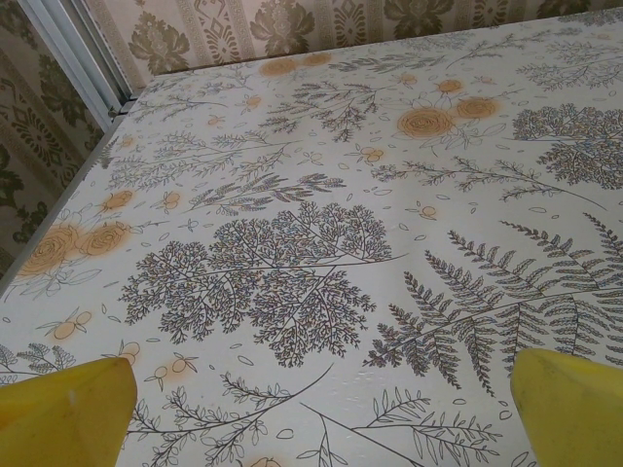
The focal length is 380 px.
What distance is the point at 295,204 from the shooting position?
0.246 m

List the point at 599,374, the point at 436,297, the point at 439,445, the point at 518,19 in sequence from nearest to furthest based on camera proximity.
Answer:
the point at 599,374
the point at 439,445
the point at 436,297
the point at 518,19

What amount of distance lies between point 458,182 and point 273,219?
11.8 cm

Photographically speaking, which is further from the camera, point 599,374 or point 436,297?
point 436,297

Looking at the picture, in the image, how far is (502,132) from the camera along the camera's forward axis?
10.24 inches

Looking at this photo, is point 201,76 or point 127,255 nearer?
point 127,255

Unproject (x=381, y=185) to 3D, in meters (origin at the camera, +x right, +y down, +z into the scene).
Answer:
(0.043, -0.031, 0.245)

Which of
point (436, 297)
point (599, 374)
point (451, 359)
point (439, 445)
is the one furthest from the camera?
point (436, 297)

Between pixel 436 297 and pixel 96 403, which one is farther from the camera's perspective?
pixel 436 297

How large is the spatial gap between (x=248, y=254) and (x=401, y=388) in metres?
0.113

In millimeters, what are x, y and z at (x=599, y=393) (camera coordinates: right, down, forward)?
(51, 29, 67)

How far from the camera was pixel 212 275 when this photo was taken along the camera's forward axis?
21.8cm

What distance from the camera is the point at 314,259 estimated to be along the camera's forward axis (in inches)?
8.39

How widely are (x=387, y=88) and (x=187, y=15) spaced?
9.15 inches

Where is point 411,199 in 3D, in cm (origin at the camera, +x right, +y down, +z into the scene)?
(5.9, -2.1, 23.2)

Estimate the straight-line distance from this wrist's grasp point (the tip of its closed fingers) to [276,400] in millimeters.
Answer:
82

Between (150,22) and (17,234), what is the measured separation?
0.827 feet

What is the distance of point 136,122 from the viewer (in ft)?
1.179

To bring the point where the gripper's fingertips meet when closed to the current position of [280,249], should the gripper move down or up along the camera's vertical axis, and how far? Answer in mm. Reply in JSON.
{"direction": "up", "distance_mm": 25}

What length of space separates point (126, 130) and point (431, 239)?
0.973 ft

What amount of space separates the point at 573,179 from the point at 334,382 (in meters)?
0.182

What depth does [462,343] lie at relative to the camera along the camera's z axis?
167mm

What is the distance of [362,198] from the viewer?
23.9cm

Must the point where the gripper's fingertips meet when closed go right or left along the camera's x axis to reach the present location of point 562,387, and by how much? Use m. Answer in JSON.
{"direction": "right", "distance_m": 0.048}

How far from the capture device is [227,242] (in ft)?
0.767

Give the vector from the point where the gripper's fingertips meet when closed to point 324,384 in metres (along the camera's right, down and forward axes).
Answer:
(0.002, 0.032, 0.072)

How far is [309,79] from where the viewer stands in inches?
14.13
